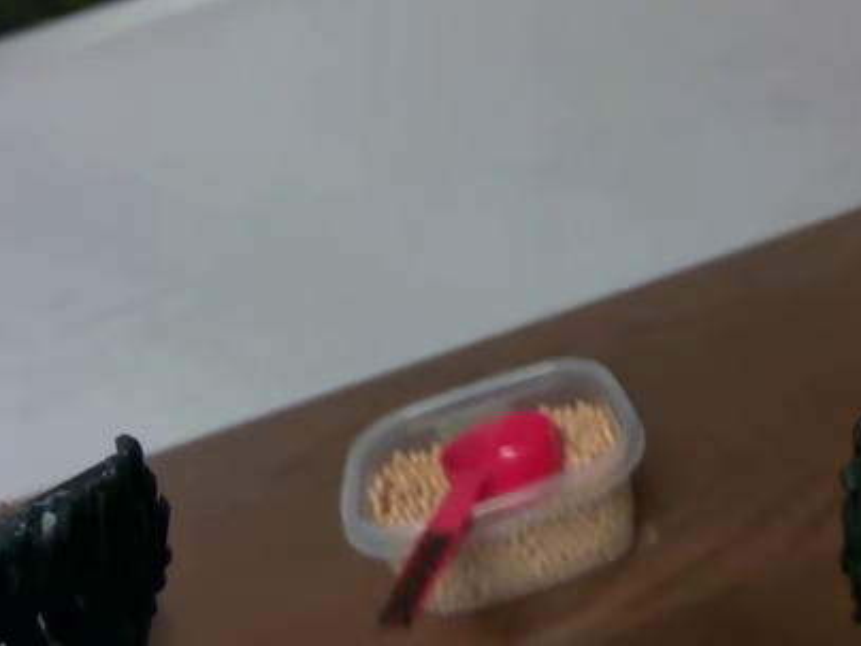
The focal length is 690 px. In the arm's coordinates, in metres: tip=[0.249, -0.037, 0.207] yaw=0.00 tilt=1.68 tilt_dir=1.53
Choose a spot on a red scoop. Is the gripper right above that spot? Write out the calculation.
Red scoop: at (504, 453)
Going straight down, the gripper lands: below the picture
Gap right in the picture ≈ -0.035 m
Gap up in the picture ≈ 0.227 m
Picture right, in the arm's axes = (cos(yaw), sin(yaw)) = (cos(0.00), sin(0.00)) = (1.000, 0.000)
Picture up, in the arm's axes = (-sin(yaw), cos(yaw)) = (0.000, 1.000)
Move = gap right × picture right + gap up × picture up = -0.035 × (1.000, 0.000) + 0.227 × (0.000, 1.000) = (-0.035, 0.227) m
New position = tip + move = (0.249, -0.037) + (-0.035, 0.227) = (0.214, 0.190) m
Distance to move = √((-0.035)² + 0.227²) = 0.230 m
Lined up (within 0.02 m)? 0.230 ≥ 0.02, so no
